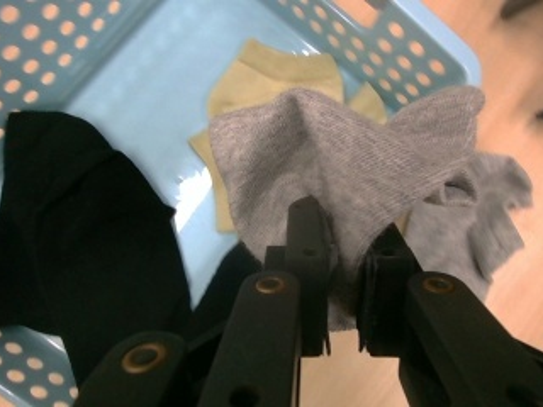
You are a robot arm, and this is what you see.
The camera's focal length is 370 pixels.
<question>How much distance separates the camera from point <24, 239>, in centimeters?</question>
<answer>23.5 centimetres</answer>
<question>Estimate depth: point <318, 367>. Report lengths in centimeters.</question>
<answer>25.4 centimetres</answer>
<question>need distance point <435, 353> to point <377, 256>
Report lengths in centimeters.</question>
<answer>2.4 centimetres</answer>
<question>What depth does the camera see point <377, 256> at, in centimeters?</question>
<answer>7.9 centimetres</answer>
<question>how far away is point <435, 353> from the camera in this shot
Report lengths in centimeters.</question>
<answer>5.9 centimetres</answer>
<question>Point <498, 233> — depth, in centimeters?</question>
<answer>24.3 centimetres</answer>
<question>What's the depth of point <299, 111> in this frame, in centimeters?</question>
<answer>10.5 centimetres</answer>
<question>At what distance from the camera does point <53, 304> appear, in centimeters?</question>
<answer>23.6 centimetres</answer>
